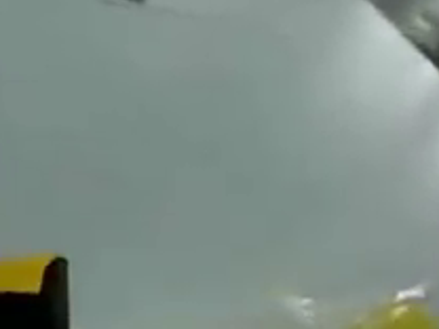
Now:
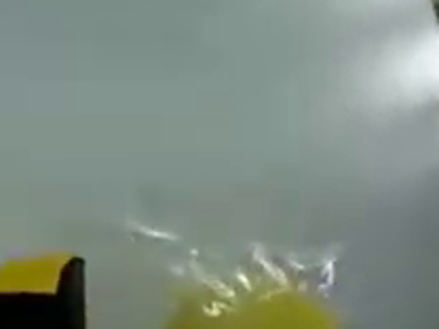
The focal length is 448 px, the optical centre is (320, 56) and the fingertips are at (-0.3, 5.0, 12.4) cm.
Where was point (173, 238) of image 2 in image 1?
[313, 300]
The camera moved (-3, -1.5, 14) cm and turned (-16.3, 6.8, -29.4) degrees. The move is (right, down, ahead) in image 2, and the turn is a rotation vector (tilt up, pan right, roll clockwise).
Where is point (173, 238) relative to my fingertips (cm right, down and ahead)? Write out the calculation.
Match in image 1: (313, 300)
Lens distortion: too large to triangulate
Depth ≈ 17.8 cm
Right of the camera ≈ -6.5 cm
Down from the camera ≈ 8.0 cm
Offset = (right, down, depth) − fingertips = (-6.5, 8.0, 17.8) − (-0.3, 5.0, 12.4) = (-6.2, 3.0, 5.4) cm
Is that point where the fingertips would close? no
